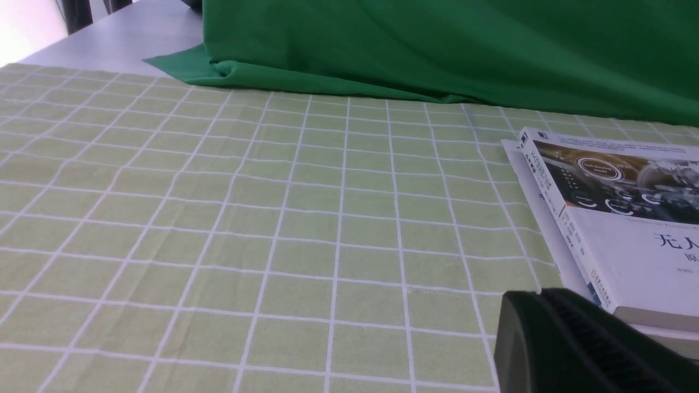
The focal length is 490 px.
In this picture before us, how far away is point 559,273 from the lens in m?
0.36

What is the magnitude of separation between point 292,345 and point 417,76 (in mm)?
420

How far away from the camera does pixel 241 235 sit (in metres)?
0.38

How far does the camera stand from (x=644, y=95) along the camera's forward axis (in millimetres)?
604

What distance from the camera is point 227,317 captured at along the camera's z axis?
0.31m

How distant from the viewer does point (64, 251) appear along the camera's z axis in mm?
350

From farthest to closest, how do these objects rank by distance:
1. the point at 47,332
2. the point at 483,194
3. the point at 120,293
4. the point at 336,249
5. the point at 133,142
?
the point at 133,142 > the point at 483,194 > the point at 336,249 > the point at 120,293 > the point at 47,332

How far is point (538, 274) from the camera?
35.7 cm

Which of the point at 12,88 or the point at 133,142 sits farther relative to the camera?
the point at 12,88

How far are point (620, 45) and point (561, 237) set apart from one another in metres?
0.33

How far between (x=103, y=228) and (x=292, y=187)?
15.3cm

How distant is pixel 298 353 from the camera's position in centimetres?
28.7

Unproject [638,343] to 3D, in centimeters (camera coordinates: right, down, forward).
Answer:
(5.4, 2.7, 9.3)

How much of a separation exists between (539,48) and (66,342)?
1.828ft

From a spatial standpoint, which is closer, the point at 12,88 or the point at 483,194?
the point at 483,194

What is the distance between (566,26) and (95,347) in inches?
22.57

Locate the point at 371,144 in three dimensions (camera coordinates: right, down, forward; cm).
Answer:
(2.1, -6.1, 51.6)

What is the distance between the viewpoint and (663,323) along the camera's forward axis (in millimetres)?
291

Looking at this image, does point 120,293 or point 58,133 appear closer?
point 120,293

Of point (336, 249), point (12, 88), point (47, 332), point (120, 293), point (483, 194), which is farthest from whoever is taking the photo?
point (12, 88)

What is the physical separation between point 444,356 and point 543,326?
205 mm

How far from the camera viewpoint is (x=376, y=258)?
362mm

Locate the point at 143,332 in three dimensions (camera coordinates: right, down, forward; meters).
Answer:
(-0.123, 0.077, 0.294)
